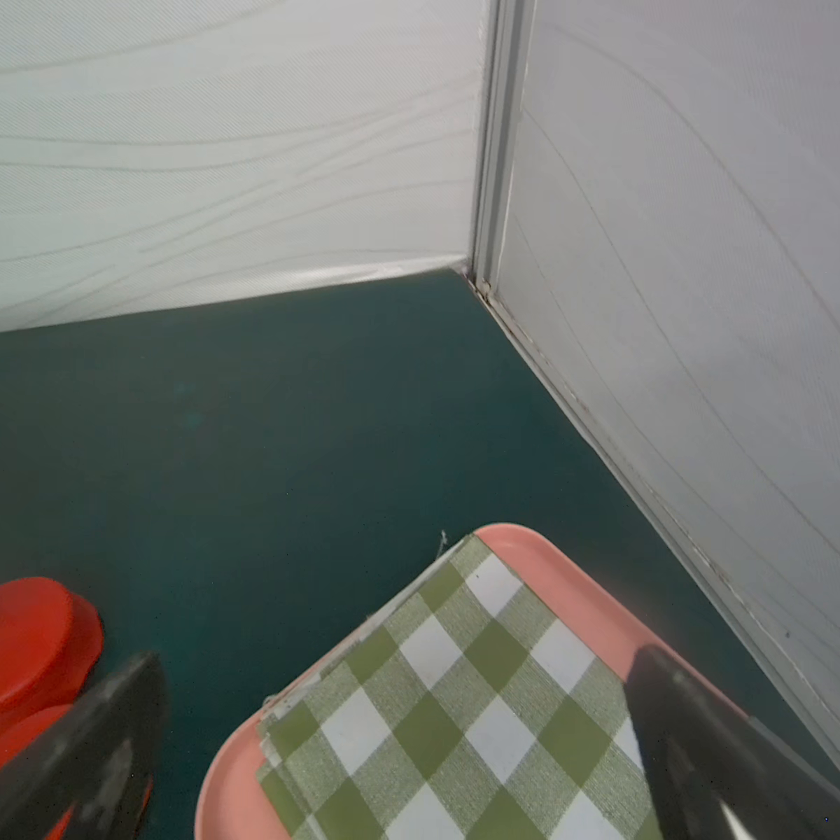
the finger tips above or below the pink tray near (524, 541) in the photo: below
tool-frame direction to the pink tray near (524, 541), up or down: down
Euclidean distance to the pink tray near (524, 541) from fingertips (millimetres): 225
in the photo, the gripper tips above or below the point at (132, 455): below
